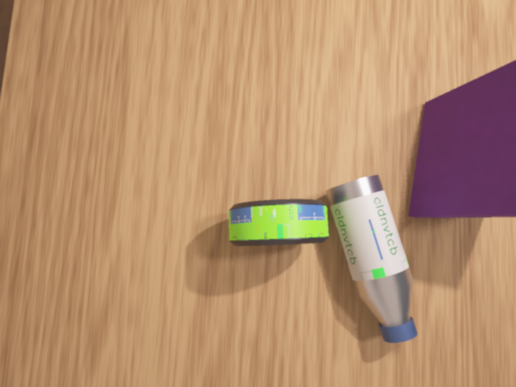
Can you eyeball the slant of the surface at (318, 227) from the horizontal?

around 46°

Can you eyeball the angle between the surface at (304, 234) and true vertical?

around 65°

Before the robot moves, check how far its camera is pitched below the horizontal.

around 83°

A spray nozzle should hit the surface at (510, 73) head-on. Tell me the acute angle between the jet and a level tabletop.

around 13°

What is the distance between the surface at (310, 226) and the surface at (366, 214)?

around 0.060 m

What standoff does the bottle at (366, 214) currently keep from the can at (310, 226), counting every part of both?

around 0.010 m

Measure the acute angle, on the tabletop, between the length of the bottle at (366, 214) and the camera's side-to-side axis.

around 74°

